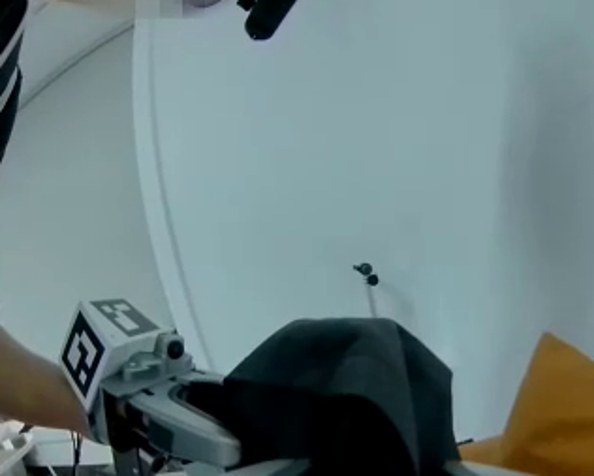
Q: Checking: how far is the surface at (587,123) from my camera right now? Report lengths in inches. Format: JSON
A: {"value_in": 9.0}
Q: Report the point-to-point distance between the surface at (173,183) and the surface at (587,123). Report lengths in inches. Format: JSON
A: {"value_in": 50.6}
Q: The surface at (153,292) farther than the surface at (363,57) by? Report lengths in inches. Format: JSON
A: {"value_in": 11.1}
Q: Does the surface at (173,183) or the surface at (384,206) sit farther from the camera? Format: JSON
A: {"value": "surface at (173,183)"}
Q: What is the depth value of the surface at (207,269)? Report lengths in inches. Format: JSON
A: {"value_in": 45.4}
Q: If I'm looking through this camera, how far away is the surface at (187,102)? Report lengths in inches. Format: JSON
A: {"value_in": 49.1}
